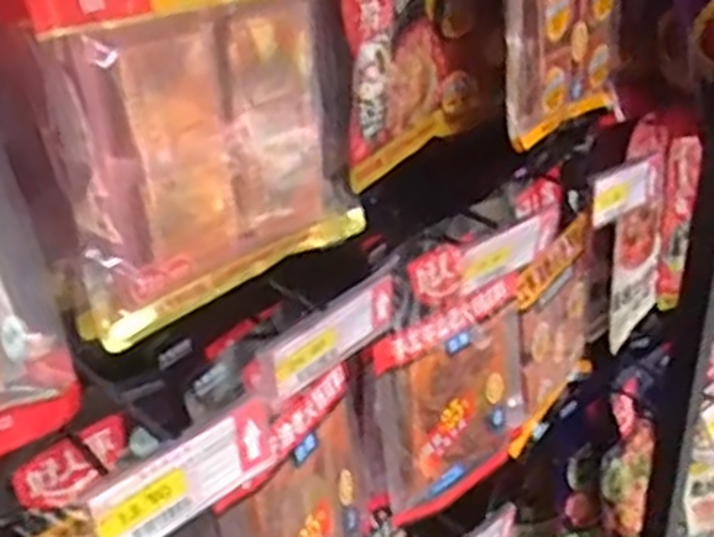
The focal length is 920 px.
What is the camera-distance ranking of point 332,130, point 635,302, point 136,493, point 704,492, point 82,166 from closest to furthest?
1. point 136,493
2. point 82,166
3. point 332,130
4. point 635,302
5. point 704,492

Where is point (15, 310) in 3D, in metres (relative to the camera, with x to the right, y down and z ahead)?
(-0.160, 0.020, 0.439)

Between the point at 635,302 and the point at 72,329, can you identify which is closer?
the point at 72,329

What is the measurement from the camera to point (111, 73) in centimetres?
46.1

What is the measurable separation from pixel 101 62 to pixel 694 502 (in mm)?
952

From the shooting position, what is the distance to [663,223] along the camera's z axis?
1003 mm

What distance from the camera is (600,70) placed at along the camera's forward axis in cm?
77.3

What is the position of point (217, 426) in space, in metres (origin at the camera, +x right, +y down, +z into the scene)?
(-0.066, 0.075, 0.436)

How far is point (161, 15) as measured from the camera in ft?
1.53

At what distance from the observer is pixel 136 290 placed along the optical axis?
50.4 cm

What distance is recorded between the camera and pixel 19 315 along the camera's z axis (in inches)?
17.35

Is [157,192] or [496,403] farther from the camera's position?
[496,403]

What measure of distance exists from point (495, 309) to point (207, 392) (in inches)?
12.06

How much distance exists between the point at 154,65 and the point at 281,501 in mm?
298

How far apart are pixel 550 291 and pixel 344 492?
0.29 meters

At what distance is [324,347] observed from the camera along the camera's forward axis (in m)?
0.55

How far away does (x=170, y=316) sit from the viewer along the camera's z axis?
52.7 cm

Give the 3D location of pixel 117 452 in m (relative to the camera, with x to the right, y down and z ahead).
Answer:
(-0.140, 0.109, 0.545)

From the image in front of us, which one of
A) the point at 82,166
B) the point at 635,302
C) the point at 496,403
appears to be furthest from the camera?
the point at 635,302

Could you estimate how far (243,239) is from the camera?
0.56 metres

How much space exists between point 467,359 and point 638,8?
0.34m

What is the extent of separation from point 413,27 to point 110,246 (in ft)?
0.86

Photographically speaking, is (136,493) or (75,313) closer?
(136,493)
